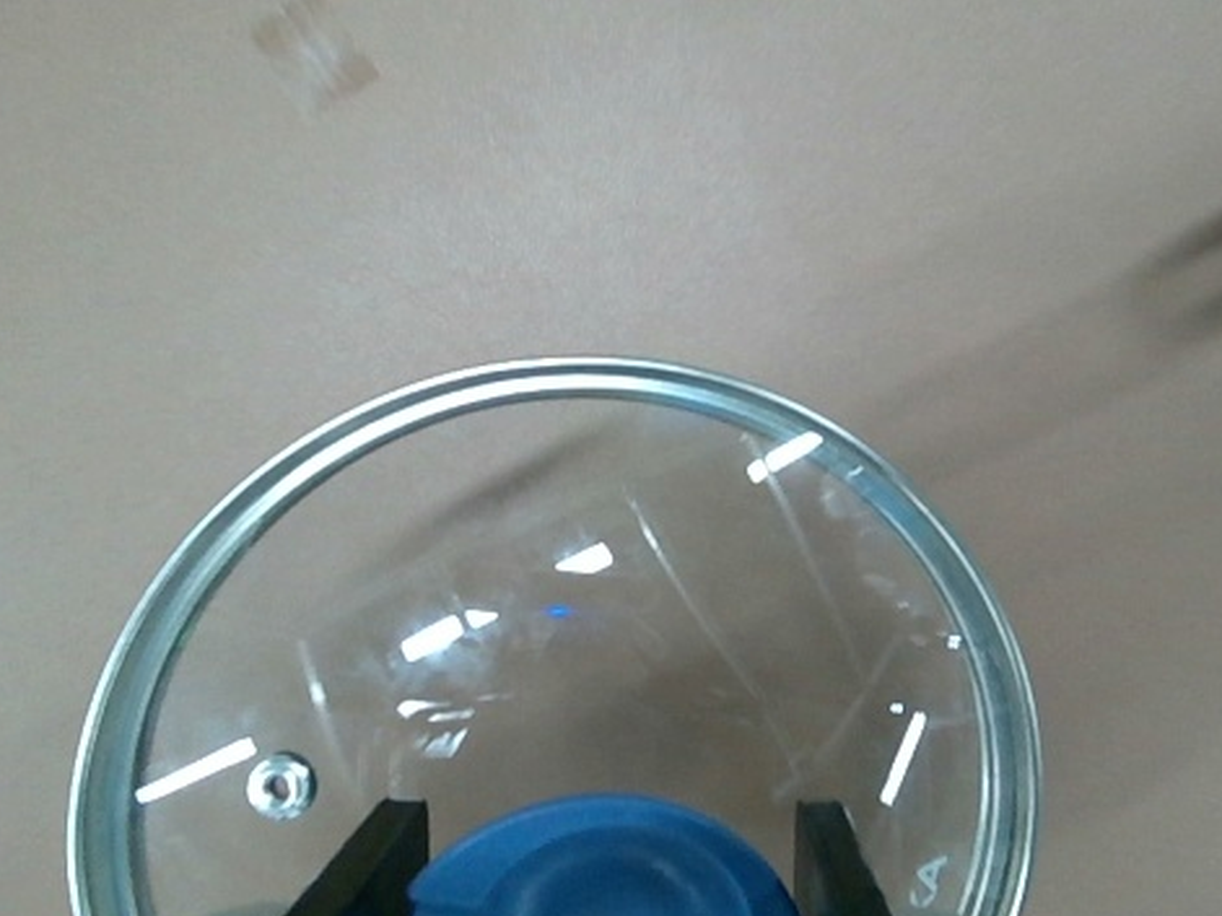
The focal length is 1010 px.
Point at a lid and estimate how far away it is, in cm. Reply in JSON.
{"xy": [517, 585], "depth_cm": 26.9}
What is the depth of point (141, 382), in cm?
27.0
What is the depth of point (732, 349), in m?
0.276
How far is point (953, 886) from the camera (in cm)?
19.9
